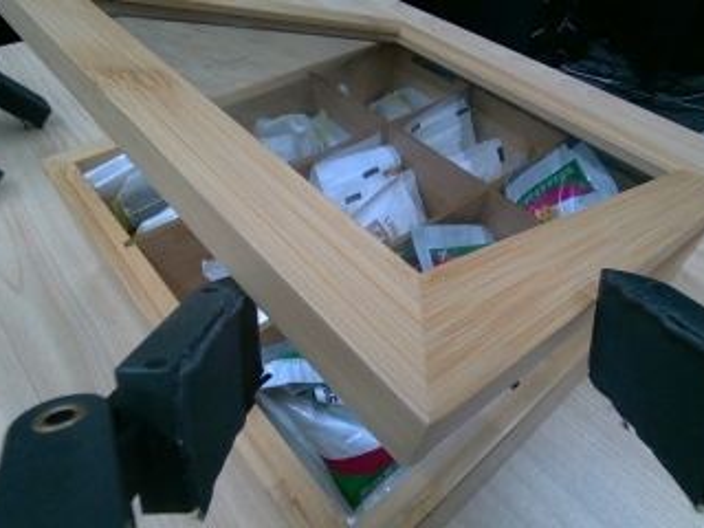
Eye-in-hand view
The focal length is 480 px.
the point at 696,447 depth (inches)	2.6
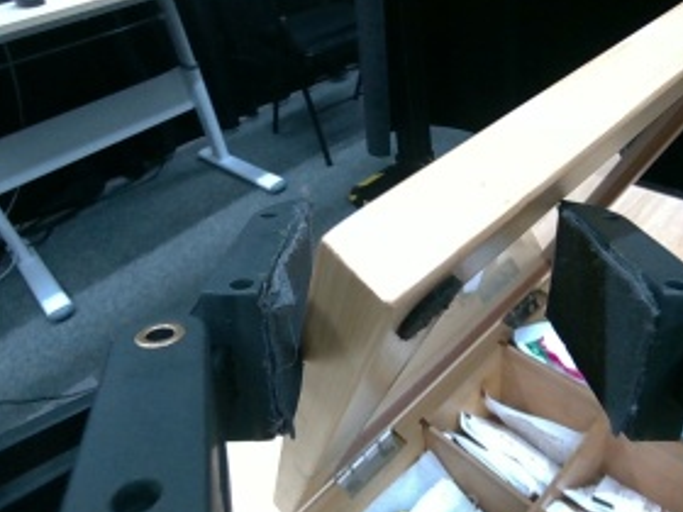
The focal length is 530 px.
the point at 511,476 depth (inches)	10.1
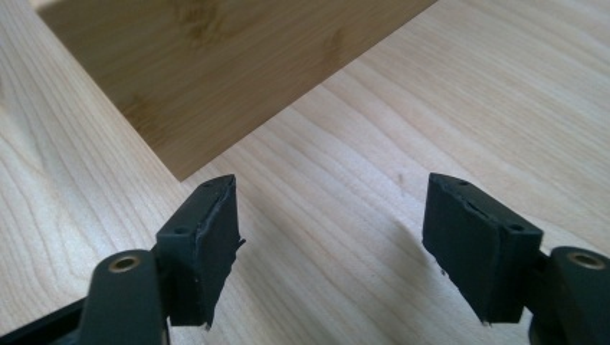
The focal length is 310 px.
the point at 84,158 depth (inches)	5.1
